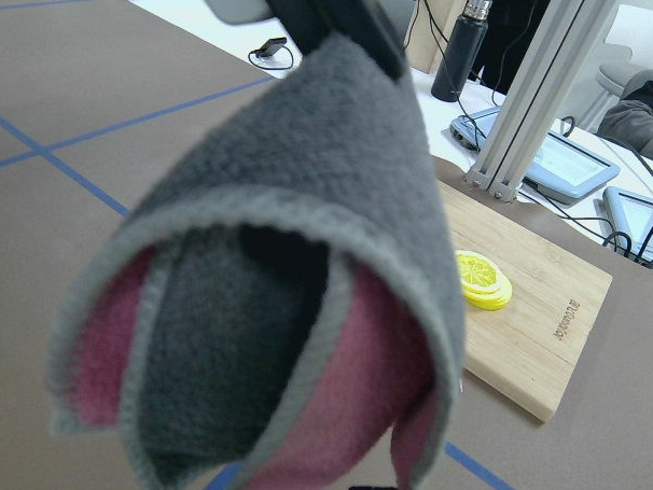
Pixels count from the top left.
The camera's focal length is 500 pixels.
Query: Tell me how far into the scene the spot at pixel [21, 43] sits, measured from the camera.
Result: About 722 mm
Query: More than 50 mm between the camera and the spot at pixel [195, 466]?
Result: Yep
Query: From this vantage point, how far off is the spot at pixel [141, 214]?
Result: About 71 mm
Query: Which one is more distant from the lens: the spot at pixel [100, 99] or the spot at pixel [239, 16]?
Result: The spot at pixel [100, 99]
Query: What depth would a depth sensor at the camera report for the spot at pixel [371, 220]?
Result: About 65 mm
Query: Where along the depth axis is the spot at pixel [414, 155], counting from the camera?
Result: About 82 mm
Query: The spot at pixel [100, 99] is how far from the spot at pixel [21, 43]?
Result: About 196 mm
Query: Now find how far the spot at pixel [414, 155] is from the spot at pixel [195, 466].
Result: About 82 mm
